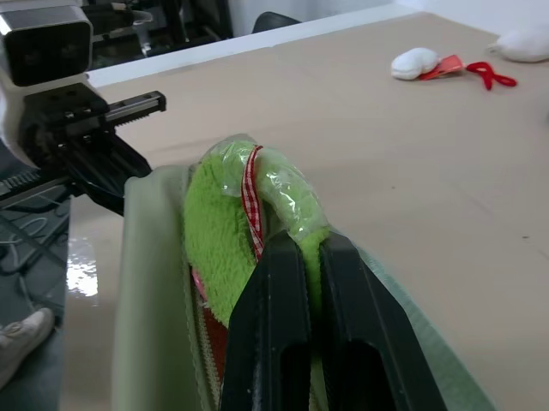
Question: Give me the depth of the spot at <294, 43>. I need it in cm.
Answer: 71.0

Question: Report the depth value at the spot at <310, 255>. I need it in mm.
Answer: 80

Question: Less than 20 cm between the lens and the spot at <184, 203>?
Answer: yes

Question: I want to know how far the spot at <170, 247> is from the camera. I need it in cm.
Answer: 11.8

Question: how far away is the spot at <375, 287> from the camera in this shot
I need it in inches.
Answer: 2.7

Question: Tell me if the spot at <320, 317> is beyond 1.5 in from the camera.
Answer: yes

